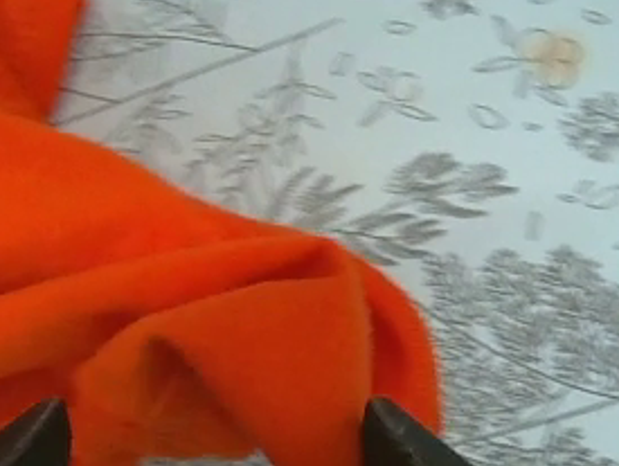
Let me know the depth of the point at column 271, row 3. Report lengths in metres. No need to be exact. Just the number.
0.24
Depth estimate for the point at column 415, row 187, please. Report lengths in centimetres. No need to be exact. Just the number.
25
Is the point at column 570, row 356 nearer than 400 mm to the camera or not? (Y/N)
Y
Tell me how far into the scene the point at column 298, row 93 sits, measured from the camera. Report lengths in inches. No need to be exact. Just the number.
10
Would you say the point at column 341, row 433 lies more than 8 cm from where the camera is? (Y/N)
Y
